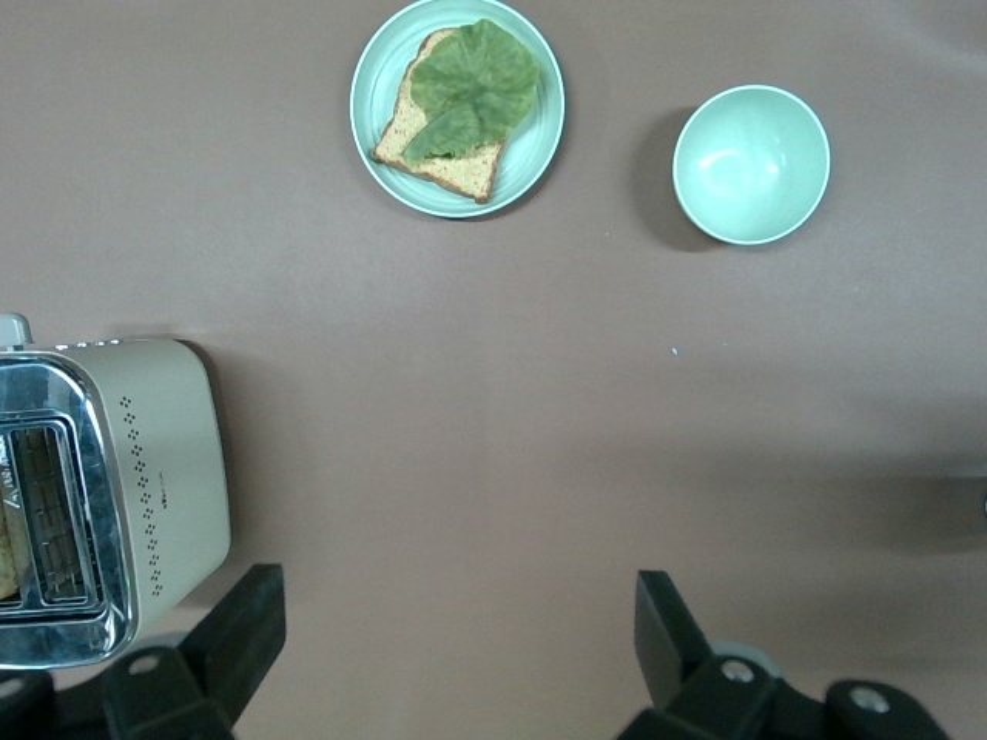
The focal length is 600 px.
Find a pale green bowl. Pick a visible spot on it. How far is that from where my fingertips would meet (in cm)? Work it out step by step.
Where the fingertips would meet: pixel (460, 602), depth ≈ 16.4 cm
Pale green bowl: pixel (751, 164), depth ≈ 55.8 cm
Ahead = object depth - fingertip depth = 55.8 - 16.4 = 39.4 cm
Right of the fingertips ≈ 24.8 cm
Down from the fingertips ≈ -26.2 cm
Distance = √(ahead² + right² + down²) = √(39.4² + 24.8² + (-26.2)²) = 53.4 cm
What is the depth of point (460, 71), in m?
0.541
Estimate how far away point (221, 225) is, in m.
0.595
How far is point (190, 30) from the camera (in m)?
0.572
